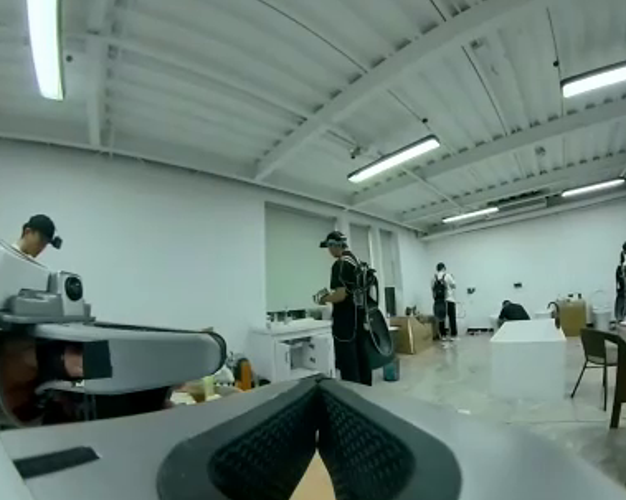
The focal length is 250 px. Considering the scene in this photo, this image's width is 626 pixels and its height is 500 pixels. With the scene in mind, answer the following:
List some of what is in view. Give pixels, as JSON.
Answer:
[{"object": "table", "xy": [306, 499]}]

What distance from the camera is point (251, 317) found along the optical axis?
3.044 metres

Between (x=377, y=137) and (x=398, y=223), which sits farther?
(x=398, y=223)

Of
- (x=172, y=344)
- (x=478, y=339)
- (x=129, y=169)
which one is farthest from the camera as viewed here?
(x=478, y=339)

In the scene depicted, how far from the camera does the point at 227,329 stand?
2803 mm

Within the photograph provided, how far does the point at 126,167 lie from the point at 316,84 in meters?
2.232

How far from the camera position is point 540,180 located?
3.328m

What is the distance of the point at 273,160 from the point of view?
284.7 cm

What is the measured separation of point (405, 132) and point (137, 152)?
9.796ft

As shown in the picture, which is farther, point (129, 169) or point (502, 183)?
point (502, 183)

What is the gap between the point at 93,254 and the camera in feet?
6.821

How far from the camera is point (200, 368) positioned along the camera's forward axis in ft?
0.428

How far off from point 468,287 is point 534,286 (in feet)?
4.592

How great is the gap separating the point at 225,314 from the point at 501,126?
3.954 meters

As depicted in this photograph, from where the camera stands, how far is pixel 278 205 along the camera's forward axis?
12.220 feet

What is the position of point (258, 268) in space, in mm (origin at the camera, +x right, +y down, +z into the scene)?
(-720, 239, 3262)

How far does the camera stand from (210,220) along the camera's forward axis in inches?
116.94

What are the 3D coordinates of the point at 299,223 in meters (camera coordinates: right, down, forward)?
(-0.211, -0.419, 3.966)
